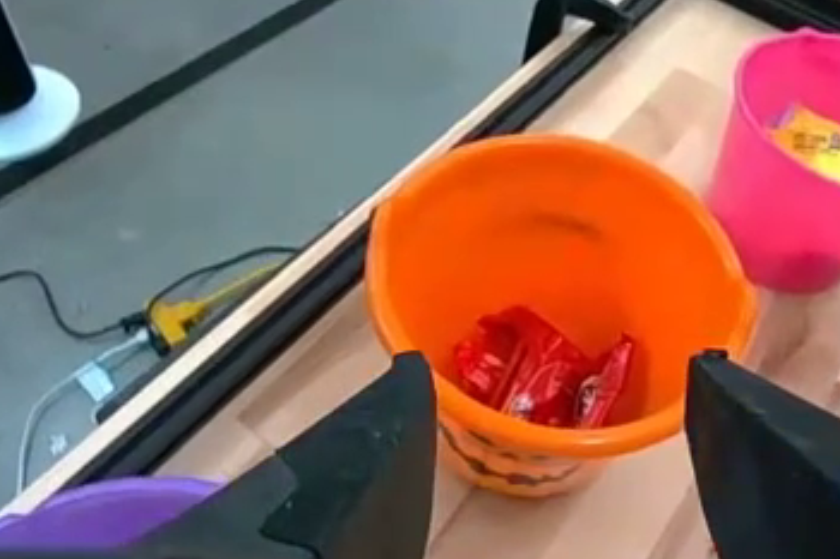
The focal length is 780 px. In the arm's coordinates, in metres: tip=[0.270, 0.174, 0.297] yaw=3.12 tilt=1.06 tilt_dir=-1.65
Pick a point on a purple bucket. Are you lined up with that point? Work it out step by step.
Purple bucket: pixel (99, 517)
Where the gripper would land if lowered straight down: below the image
Gap right in the image ≈ -0.126 m
Gap up in the image ≈ 0.046 m
Image right, in the arm's axes = (cos(yaw), sin(yaw)) = (cos(3.12), sin(3.12)) = (-1.000, 0.022)
Image up, in the arm's axes = (-sin(yaw), cos(yaw)) = (-0.022, -1.000)
Move = gap right × image right + gap up × image up = -0.126 × (-1.000, 0.022) + 0.046 × (-0.022, -1.000) = (0.125, -0.049) m
Goal = tip + move = (0.270, 0.174) + (0.125, -0.049) = (0.395, 0.125) m
Length of the move = √(0.125² + (-0.049)²) = 0.134 m
Lined up (within 0.02 m)? 0.134 ≥ 0.02, so no
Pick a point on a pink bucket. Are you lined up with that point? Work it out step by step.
Pink bucket: pixel (810, 224)
Where the gripper would land if lowered straight down: below the image
Gap right in the image ≈ 0.199 m
Gap up in the image ≈ 0.251 m
Image right, in the arm's axes = (cos(yaw), sin(yaw)) = (cos(3.12), sin(3.12)) = (-1.000, 0.022)
Image up, in the arm's axes = (-sin(yaw), cos(yaw)) = (-0.022, -1.000)
Move = gap right × image right + gap up × image up = 0.199 × (-1.000, 0.022) + 0.251 × (-0.022, -1.000) = (-0.205, -0.247) m
Goal = tip + move = (0.270, 0.174) + (-0.205, -0.247) = (0.065, -0.073) m
Length of the move = √((-0.205)² + (-0.247)²) = 0.321 m
Lined up (within 0.02 m)? 0.321 ≥ 0.02, so no
